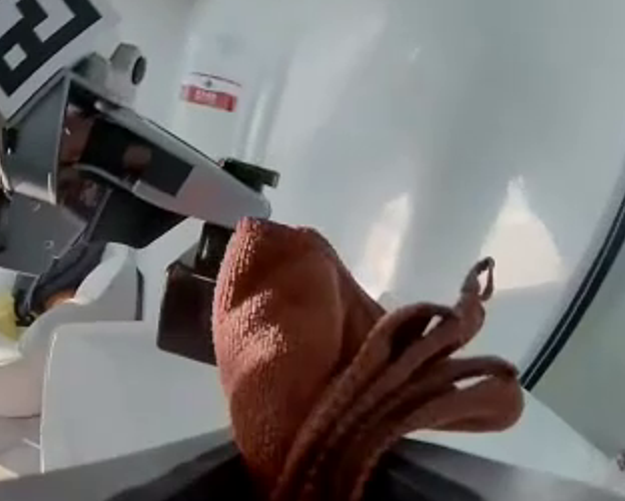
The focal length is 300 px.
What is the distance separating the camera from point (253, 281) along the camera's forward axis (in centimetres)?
8.7

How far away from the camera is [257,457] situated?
0.071m

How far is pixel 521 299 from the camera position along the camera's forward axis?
36.8 centimetres

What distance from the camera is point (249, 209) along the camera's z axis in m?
0.159

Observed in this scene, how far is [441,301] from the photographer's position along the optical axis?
46.4 centimetres

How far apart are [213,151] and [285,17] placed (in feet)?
1.893

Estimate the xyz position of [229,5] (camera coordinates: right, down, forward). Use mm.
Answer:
(-498, -1568, 1609)

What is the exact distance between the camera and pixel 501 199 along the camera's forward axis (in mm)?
406

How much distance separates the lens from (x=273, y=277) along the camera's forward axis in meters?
0.088

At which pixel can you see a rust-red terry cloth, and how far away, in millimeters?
(299, 359), 79 millimeters

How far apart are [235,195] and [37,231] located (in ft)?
0.341

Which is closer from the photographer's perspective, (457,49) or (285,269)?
(285,269)

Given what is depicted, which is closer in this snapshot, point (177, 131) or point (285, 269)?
point (285, 269)

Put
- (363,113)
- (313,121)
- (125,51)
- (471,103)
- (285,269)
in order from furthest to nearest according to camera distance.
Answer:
(313,121)
(363,113)
(471,103)
(125,51)
(285,269)

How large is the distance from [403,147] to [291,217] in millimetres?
382

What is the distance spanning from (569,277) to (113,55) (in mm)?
496

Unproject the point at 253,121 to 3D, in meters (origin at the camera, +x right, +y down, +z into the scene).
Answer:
(-0.215, -0.485, 1.081)

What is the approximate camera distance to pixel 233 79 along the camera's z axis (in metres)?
0.955
